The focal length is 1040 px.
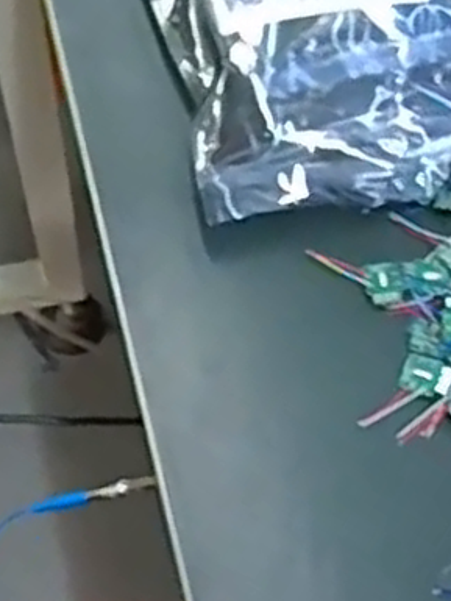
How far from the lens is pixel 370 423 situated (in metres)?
0.45

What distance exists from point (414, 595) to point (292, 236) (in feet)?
0.55

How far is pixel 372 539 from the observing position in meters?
0.43

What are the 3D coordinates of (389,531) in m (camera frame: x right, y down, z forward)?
(0.067, 0.095, 0.431)

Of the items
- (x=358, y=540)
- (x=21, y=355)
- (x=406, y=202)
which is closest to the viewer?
(x=358, y=540)

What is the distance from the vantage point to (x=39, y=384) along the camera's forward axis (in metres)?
1.21

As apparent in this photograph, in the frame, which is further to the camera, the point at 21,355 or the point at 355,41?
the point at 21,355

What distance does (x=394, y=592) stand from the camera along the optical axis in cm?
42.0

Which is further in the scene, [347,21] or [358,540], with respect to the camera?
[347,21]

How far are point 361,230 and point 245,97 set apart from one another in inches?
3.16

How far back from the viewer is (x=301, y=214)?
1.592 feet

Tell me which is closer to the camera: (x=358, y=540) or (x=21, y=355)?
(x=358, y=540)

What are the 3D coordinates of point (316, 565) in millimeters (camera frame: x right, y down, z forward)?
(38, 112, 439)

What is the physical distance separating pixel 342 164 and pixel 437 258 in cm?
5.9

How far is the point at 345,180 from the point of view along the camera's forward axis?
1.555 feet

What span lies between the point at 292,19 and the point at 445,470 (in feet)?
0.70

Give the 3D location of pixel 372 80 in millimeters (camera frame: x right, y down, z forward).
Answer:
(66, -100, 484)

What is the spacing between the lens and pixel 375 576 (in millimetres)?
426

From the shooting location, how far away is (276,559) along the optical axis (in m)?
0.45

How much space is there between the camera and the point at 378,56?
0.48m

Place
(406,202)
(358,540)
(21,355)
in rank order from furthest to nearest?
(21,355), (406,202), (358,540)

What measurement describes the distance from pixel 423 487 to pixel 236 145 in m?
0.17

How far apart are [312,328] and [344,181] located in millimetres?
67
